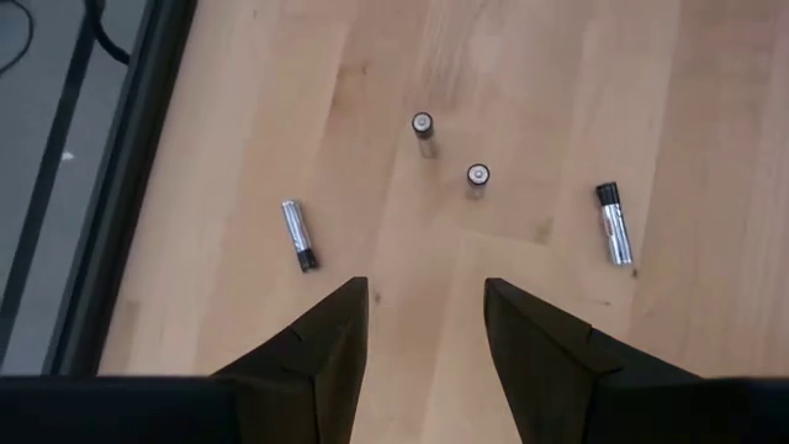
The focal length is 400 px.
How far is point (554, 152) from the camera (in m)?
0.221
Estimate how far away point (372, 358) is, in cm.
22.4
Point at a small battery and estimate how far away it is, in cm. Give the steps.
Pixel: (291, 210)
Edges: (288, 200), (310, 269)
Apparent size = √((310 - 288)² + (269 - 200)²) = 72 px
Actual size ≈ 4.3 cm
Depth = focal length × actual size / apparent size = 400 × 4.3 / 72 = 23.9 cm
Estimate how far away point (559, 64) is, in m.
0.227
